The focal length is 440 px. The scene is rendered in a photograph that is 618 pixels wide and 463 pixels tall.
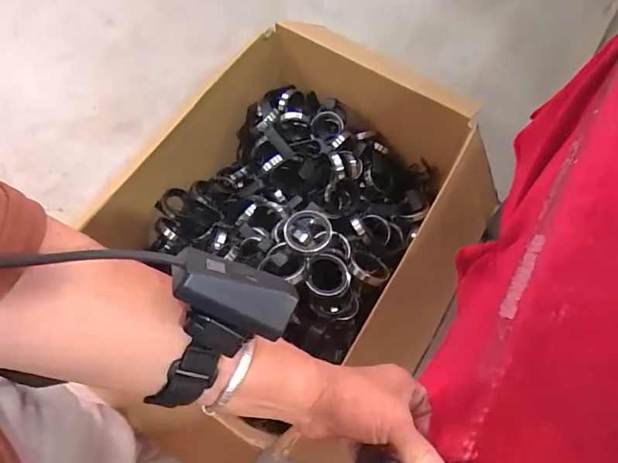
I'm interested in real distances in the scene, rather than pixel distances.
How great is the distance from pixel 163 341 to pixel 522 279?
10.44 inches

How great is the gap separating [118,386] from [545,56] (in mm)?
1514

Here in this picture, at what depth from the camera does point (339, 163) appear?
867 mm

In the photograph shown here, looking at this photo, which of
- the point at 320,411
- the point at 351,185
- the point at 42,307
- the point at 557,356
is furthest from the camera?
the point at 351,185

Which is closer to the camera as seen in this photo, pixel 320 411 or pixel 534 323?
pixel 320 411

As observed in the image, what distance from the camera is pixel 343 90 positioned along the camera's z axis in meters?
0.97

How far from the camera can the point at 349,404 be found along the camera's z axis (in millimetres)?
280

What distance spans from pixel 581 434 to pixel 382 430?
0.14 metres

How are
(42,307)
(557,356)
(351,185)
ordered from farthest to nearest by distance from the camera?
1. (351,185)
2. (557,356)
3. (42,307)

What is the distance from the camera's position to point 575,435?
298 millimetres

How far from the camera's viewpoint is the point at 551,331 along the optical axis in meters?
0.33

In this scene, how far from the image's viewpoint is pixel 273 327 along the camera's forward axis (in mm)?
251

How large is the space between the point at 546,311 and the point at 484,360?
6.1cm

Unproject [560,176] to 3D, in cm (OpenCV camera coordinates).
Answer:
(21.8, -4.7, 38.0)

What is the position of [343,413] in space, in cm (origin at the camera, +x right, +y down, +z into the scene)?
(2.2, 11.7, 28.1)

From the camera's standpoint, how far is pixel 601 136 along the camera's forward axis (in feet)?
1.24

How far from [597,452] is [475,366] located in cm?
9.0

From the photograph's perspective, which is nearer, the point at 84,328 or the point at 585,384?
the point at 84,328

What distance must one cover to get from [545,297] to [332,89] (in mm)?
756

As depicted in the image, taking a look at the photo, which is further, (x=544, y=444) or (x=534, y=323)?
(x=534, y=323)

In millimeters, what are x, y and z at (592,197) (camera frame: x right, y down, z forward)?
(235, -29, 362)

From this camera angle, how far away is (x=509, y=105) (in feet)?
4.78

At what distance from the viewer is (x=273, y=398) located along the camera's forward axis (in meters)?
0.28
